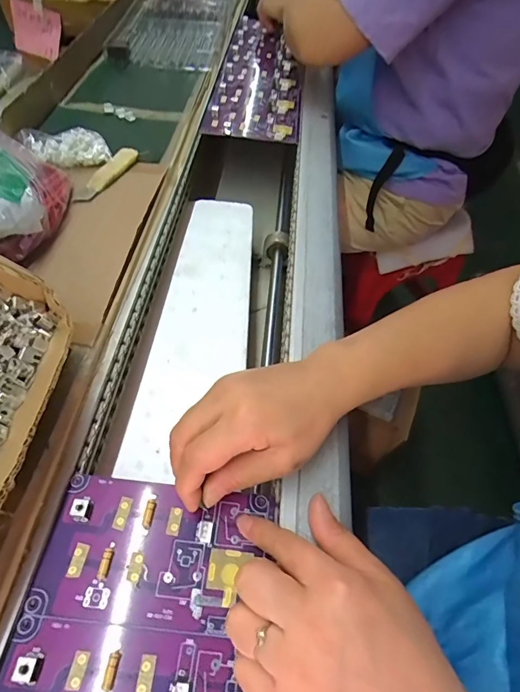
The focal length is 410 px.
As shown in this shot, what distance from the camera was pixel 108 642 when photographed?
23.5 centimetres

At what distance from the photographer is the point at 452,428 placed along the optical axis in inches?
43.08

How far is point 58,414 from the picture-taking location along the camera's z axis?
0.300m

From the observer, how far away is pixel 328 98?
0.672 meters

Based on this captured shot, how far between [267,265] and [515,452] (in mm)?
864

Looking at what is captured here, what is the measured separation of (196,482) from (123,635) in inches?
3.75

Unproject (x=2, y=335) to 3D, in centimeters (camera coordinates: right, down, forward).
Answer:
(-18.2, -0.7, 28.8)

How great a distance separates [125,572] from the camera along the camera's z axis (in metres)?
0.255

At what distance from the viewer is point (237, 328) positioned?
0.445m

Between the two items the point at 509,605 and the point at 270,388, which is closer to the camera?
the point at 270,388

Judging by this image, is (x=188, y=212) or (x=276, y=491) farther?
(x=188, y=212)

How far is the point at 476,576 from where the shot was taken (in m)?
0.379

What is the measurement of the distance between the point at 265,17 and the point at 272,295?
74.5 centimetres

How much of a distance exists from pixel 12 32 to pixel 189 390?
0.956 m

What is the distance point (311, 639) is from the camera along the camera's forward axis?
0.197 meters

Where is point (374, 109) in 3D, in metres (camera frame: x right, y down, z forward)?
(0.207, -0.427, 0.736)

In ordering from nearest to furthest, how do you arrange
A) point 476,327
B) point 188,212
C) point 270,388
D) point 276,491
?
point 270,388 → point 276,491 → point 476,327 → point 188,212

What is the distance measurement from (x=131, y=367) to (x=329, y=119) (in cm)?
50.3

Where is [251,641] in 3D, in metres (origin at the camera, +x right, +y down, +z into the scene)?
(-0.004, 0.147, 0.203)

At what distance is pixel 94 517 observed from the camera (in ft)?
0.896

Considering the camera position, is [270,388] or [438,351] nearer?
[270,388]

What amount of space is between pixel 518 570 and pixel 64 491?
0.334 m

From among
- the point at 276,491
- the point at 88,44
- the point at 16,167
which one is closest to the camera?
the point at 276,491
